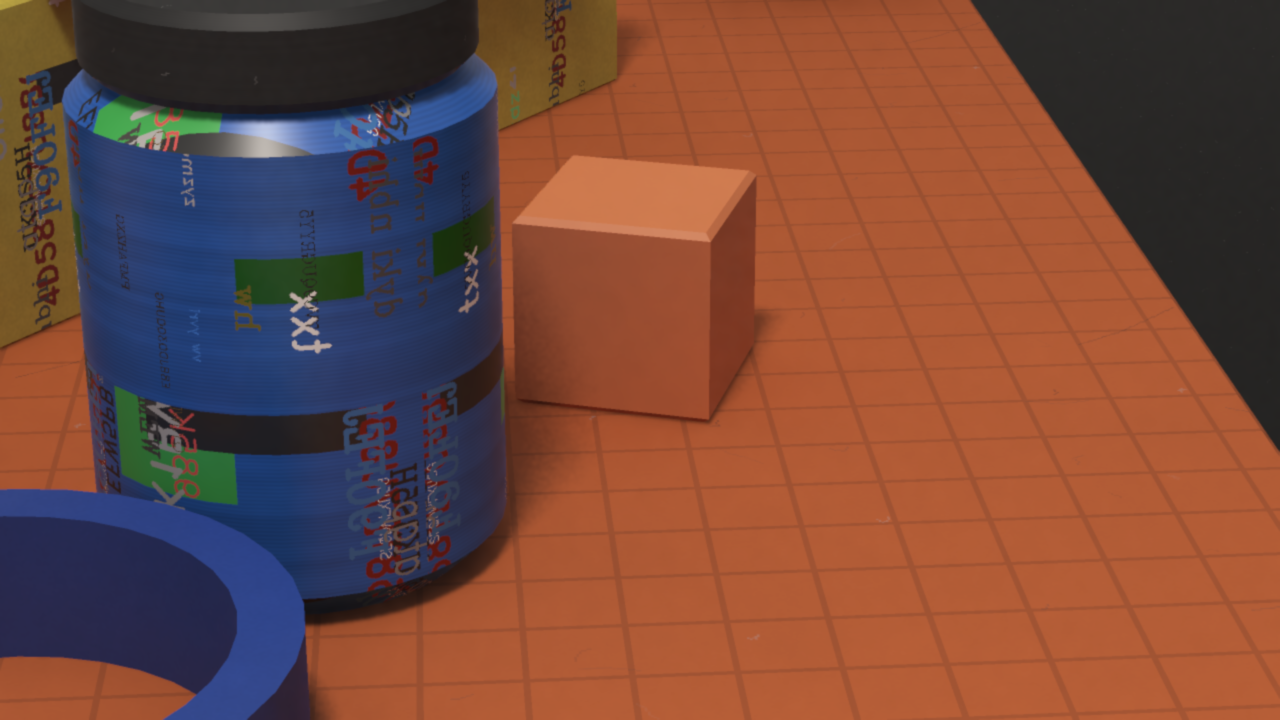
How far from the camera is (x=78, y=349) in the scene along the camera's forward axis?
1.736 ft

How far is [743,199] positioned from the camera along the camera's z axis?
19.90 inches

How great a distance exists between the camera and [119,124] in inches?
15.84

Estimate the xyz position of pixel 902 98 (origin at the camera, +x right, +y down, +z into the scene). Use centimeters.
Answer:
(6.5, -6.5, 67.4)

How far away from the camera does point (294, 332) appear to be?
1.330 ft

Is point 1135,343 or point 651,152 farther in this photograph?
point 651,152

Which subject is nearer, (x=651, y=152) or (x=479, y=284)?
(x=479, y=284)

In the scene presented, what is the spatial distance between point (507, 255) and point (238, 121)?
0.597 ft

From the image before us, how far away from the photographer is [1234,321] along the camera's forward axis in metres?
2.193

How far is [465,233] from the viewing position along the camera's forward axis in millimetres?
417

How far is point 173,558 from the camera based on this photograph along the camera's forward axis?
401 millimetres

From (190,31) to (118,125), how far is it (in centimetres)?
2.1

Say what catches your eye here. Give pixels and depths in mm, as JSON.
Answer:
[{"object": "block", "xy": [634, 287], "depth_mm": 490}]

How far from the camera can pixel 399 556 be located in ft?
1.396

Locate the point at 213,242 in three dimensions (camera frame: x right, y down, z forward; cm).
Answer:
(-6.2, -1.7, 40.0)

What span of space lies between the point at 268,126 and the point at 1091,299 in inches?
8.44

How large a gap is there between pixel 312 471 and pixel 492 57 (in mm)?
243
